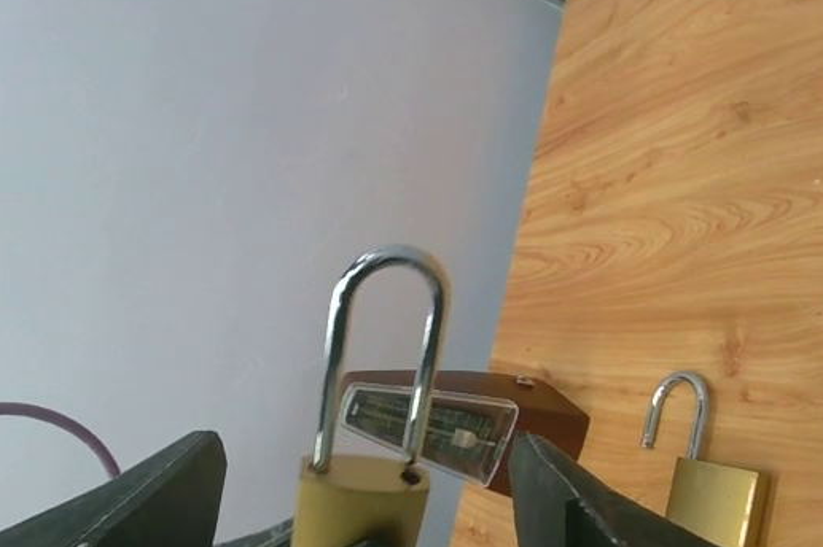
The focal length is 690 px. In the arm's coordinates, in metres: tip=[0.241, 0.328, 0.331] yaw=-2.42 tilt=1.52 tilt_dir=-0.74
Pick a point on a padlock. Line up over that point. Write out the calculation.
Padlock: at (360, 490)
Going straight down, the gripper lands at: (357, 449)
Gap right in the picture ≈ -0.004 m
Gap up in the picture ≈ -0.008 m
Picture right, in the arm's axes = (cos(yaw), sin(yaw)) = (cos(-2.42), sin(-2.42)) = (-0.751, -0.661)
Picture up, in the arm's axes = (-sin(yaw), cos(yaw)) = (0.661, -0.751)
Move = gap right · picture right + gap up · picture up = -0.004 · (-0.751, -0.661) + (-0.008) · (0.661, -0.751) = (-0.002, 0.009) m
Target = tip + move = (0.241, 0.328) + (-0.002, 0.009) = (0.239, 0.337) m
Length of the move = √((-0.002)² + 0.009²) = 0.009 m
Lined up before the move (within 0.02 m)? 0.009 < 0.02, so yes
